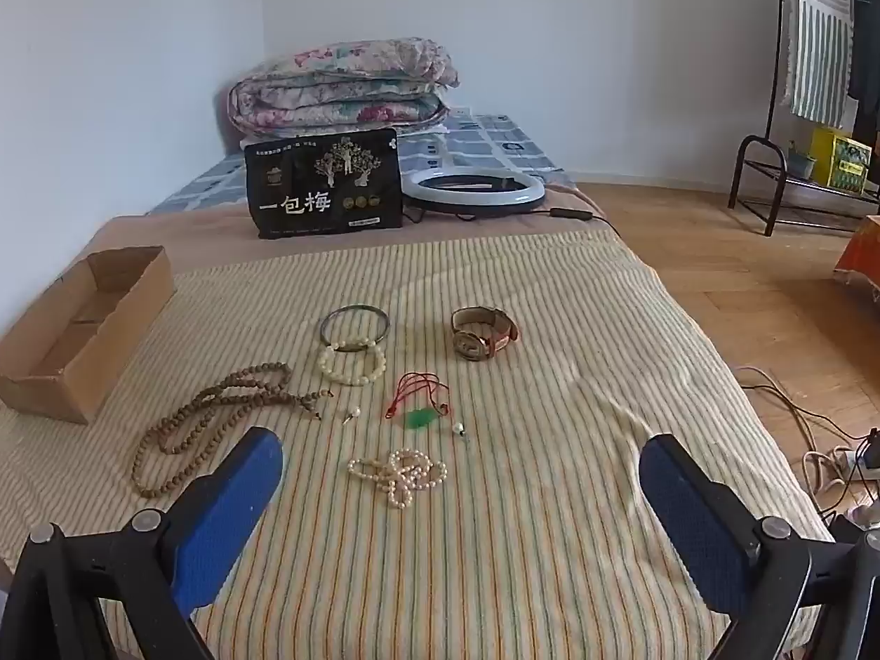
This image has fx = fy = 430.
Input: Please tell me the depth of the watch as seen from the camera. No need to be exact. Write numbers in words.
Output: forty-one centimetres
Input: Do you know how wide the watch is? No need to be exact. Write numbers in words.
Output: six centimetres
